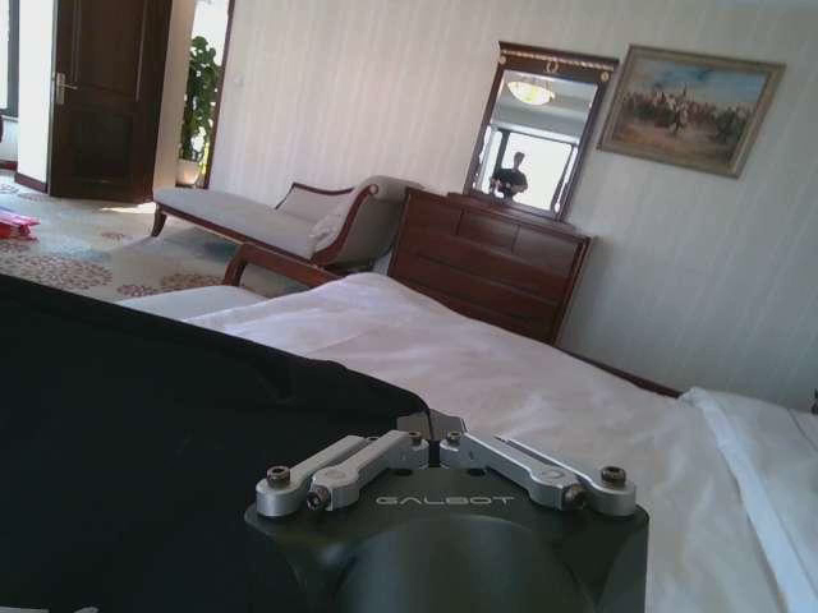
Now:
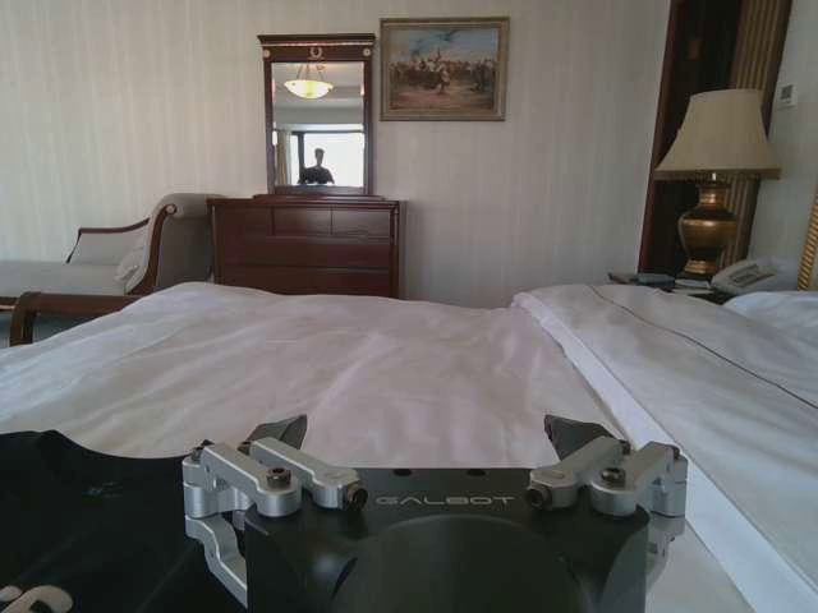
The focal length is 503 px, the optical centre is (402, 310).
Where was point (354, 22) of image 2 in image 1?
[601, 41]
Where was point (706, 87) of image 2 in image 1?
out of view
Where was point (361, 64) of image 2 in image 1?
[594, 87]
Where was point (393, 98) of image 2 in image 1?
[617, 129]
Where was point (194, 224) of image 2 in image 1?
[389, 206]
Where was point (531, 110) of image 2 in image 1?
[775, 175]
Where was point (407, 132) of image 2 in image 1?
[621, 166]
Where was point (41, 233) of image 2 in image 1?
[263, 177]
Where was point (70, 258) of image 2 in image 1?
[279, 206]
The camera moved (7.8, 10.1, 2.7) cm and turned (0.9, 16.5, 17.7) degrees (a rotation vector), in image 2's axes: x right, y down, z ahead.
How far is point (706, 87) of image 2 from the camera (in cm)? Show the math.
Same point in image 1: out of view, so can't triangulate
Depth ≈ 277.4 cm
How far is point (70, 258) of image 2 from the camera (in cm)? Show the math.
Same point in image 1: (279, 206)
Lens distortion: small
Corrected for the turn = (279, 206) rotated by (-0.9, -16.5, -17.7) degrees = (82, 273)
Disparity in y = 273 - 258 = 15 px
Pixels from centre = 273 - 310 = -37 px
Depth = (focal length * move down - pixels from centre * move ahead) / disparity = (503 * 10.1 - (-37) * 2.7) / 15 = (5080.3 - (-99.9)) / 15 = 5180.2 / 15 = 345.3 cm
